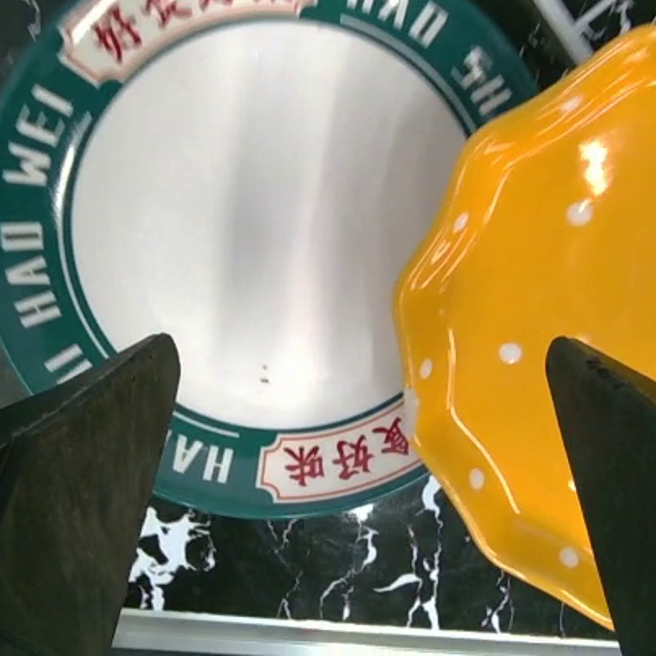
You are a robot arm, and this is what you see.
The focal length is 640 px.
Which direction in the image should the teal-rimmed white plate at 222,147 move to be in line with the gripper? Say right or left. right
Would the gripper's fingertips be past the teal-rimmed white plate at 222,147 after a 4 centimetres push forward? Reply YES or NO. NO
